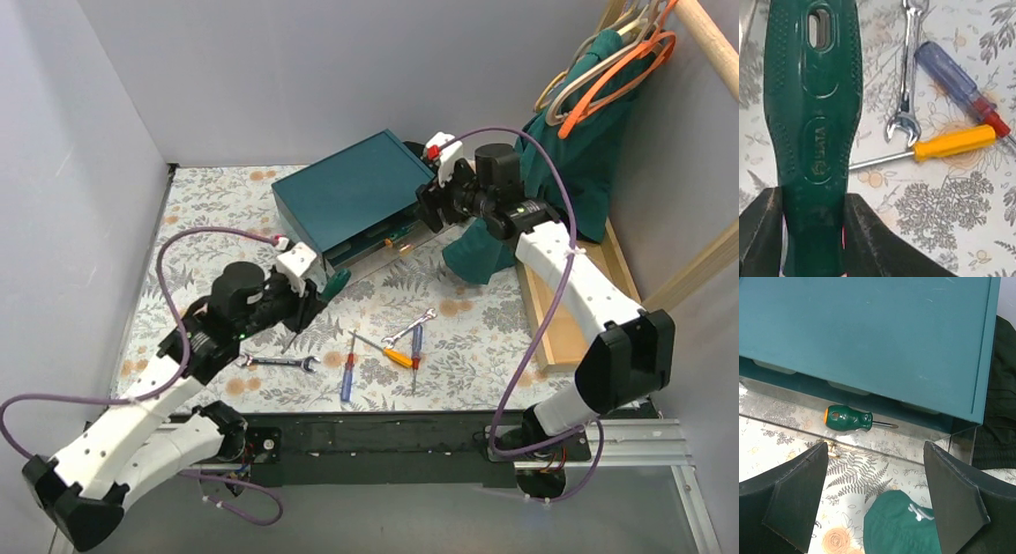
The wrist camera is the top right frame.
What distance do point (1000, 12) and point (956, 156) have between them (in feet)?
0.486

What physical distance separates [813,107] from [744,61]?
0.277m

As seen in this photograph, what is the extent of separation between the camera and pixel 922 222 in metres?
0.374

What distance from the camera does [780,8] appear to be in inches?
5.25

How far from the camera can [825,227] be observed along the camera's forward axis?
0.142m

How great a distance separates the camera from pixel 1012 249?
0.380 meters

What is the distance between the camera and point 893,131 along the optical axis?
1.283ft

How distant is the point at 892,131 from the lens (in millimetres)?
390

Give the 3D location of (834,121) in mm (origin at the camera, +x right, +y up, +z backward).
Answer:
(-13, 5, -138)

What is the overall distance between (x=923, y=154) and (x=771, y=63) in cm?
25.3

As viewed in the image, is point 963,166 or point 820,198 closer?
point 820,198

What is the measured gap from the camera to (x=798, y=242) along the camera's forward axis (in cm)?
14.1

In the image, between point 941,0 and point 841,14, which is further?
point 941,0

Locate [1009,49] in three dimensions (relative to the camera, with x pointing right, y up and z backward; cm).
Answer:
(11.7, 8.0, -43.3)

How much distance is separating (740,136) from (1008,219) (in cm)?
22.8

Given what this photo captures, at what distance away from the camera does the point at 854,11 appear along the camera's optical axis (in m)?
0.141

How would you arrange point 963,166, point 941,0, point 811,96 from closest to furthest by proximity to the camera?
1. point 811,96
2. point 963,166
3. point 941,0

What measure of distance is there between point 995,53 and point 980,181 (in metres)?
0.120

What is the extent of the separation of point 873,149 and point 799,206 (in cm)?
24.6

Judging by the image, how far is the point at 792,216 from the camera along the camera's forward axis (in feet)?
0.462

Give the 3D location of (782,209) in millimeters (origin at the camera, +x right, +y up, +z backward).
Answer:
(-30, -22, -143)

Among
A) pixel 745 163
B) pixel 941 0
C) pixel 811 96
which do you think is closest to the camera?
pixel 811 96

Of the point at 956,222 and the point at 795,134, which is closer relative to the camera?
the point at 795,134
